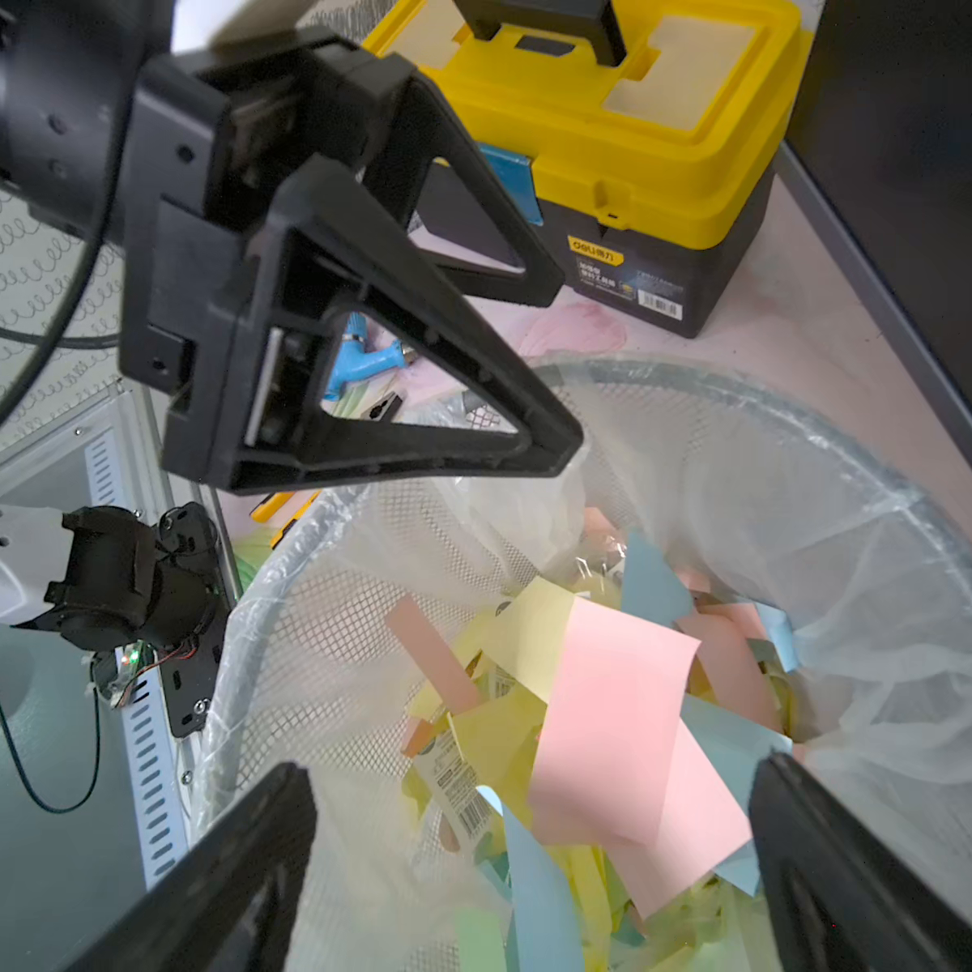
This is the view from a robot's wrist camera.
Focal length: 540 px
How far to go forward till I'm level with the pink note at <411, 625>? Estimated 13 cm.
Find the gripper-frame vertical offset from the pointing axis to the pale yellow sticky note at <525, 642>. Shift 11 cm down.
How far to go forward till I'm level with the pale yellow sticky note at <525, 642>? Estimated 15 cm.
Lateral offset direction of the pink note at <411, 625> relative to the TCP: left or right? Hmm, left.
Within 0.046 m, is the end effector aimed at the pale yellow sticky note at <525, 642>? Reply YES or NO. NO
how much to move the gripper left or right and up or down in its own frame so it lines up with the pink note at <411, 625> It's 5 cm left and 8 cm down in the gripper's frame.
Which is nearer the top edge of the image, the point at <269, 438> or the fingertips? The point at <269, 438> is closer to the top edge than the fingertips.
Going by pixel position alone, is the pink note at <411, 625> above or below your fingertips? The pink note at <411, 625> appears above the fingertips in the picture.
